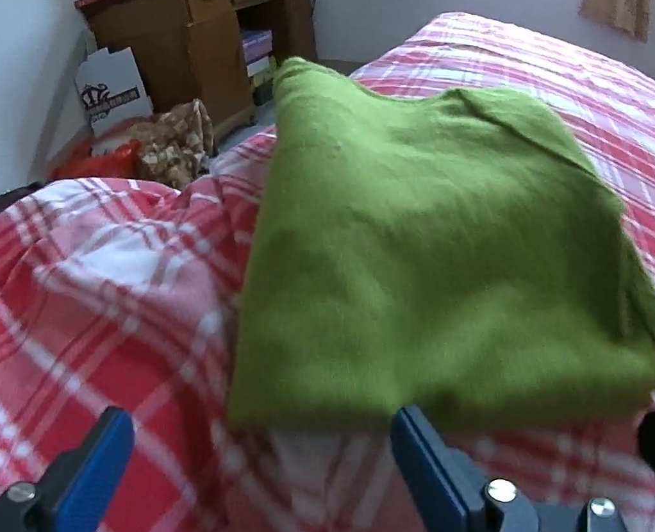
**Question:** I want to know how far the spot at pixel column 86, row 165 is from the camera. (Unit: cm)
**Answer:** The camera is 127.1 centimetres from the spot at pixel column 86, row 165.

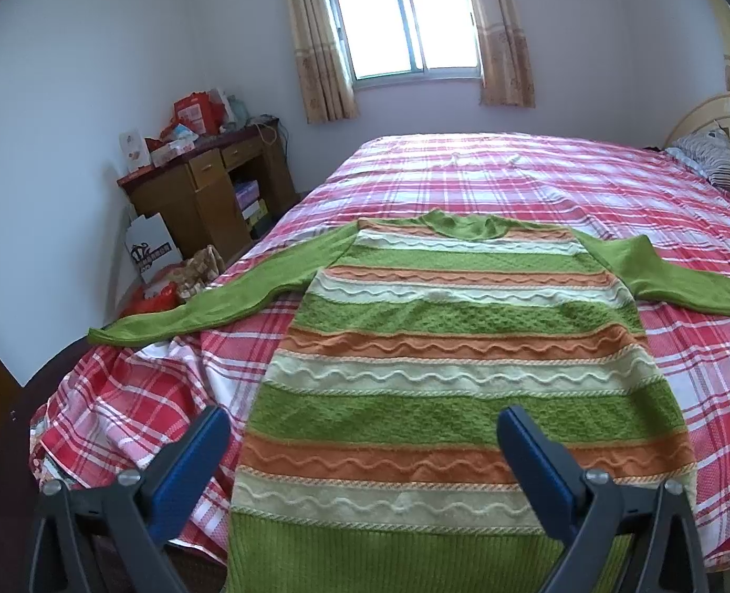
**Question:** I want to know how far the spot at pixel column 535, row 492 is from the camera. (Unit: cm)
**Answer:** The camera is 7.1 centimetres from the spot at pixel column 535, row 492.

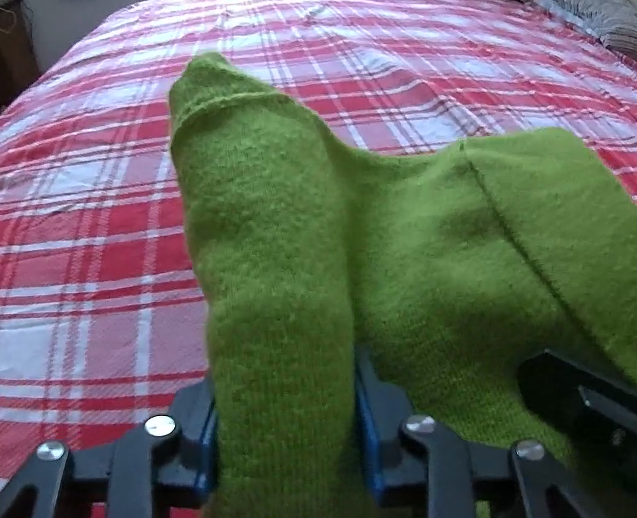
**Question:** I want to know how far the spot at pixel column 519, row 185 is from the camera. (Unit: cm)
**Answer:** The camera is 13.1 centimetres from the spot at pixel column 519, row 185.

